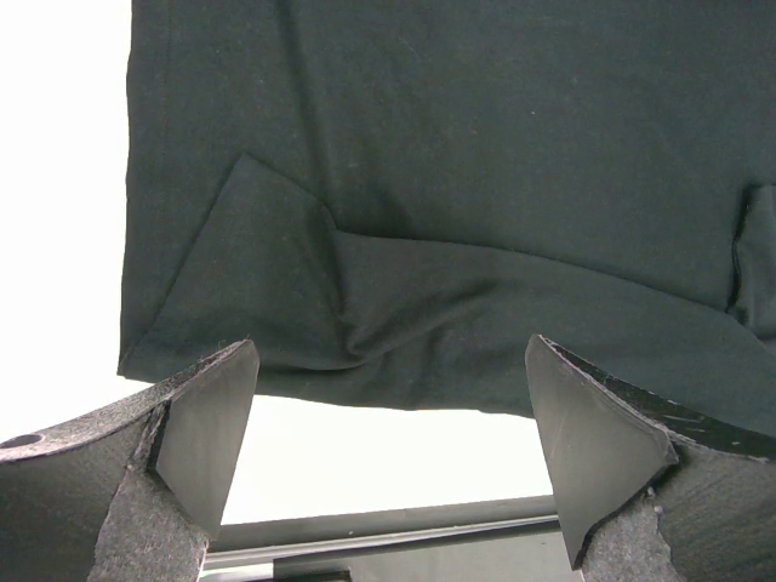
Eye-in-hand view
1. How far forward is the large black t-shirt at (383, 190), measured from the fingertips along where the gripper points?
17.1 centimeters.
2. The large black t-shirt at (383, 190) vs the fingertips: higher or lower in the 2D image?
Higher.
